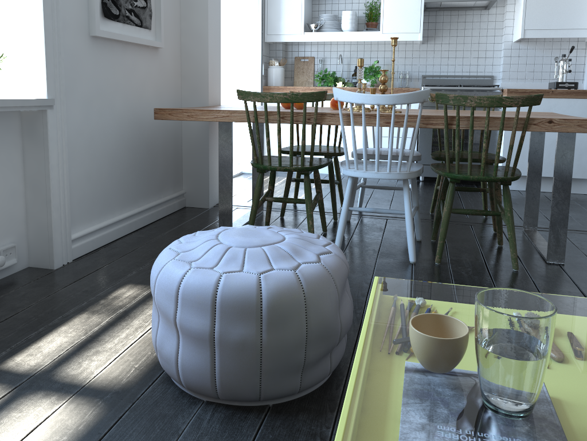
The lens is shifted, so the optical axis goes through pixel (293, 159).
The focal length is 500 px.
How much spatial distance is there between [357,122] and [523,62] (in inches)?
123

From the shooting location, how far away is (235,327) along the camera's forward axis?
1243mm

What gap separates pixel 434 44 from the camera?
17.0 feet

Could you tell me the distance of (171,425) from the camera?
1237mm

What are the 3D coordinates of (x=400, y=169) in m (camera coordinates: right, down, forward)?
(0.51, 0.05, 2.43)

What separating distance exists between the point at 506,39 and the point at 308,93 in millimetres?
3246

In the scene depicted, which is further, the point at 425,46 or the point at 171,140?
the point at 425,46

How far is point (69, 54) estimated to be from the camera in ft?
7.73

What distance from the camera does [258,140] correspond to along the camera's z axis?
2.57 m

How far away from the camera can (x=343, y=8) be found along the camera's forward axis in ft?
17.5

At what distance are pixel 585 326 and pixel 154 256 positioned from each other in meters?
7.02

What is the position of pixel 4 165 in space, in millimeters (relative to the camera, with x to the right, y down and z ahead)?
(-1233, 21, 2156)

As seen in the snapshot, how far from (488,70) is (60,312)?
4.53 meters

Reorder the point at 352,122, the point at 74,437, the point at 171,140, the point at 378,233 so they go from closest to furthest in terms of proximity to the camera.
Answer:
the point at 74,437 < the point at 352,122 < the point at 378,233 < the point at 171,140

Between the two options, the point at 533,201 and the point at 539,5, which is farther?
the point at 539,5

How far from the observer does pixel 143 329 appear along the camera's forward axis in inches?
67.9

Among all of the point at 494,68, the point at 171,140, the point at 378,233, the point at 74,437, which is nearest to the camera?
the point at 74,437

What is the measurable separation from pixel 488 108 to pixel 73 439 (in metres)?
1.97

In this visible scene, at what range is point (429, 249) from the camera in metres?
2.68

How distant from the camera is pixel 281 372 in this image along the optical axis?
4.20 feet

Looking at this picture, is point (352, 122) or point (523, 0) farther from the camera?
point (523, 0)

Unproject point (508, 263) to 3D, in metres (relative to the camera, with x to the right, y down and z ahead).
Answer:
(1.06, 0.51, 2.47)

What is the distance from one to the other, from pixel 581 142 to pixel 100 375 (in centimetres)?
411
